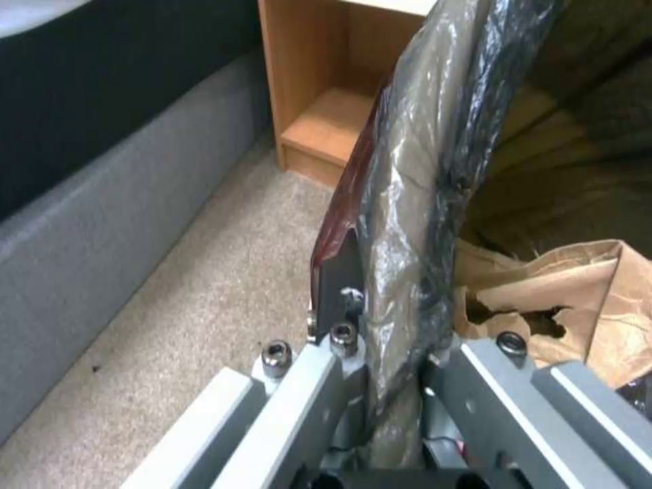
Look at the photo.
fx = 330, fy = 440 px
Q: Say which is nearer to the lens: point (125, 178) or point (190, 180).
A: point (125, 178)
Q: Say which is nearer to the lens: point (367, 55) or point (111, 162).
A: point (111, 162)
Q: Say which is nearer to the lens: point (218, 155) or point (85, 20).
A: point (85, 20)
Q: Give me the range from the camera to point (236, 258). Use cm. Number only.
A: 57.1
